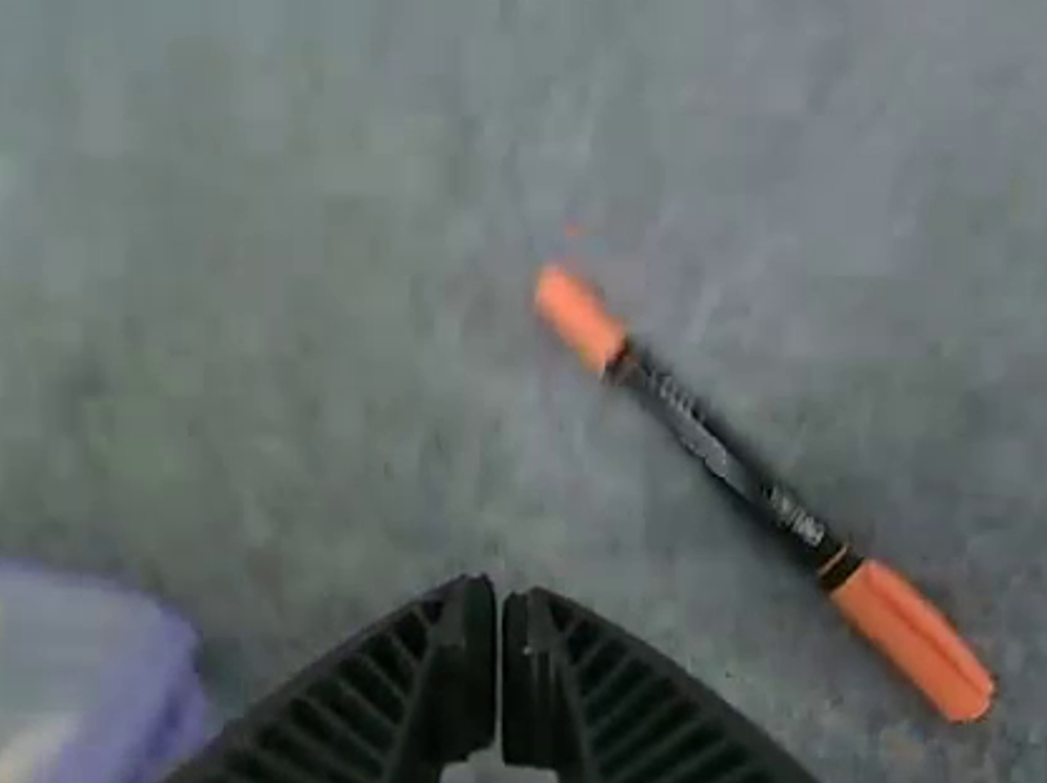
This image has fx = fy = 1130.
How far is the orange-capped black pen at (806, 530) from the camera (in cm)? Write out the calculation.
Real size ≈ 13.8 cm
Endpoints: (543, 269), (988, 711)
Apparent size = √((988 − 543)² + (711 − 269)²) = 627 px
Depth = focal length × real size ÷ apparent size = 1130 × 13.8 ÷ 627 = 24.9 cm
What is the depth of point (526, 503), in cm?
25.0
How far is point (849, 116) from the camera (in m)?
0.28
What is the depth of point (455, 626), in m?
0.12
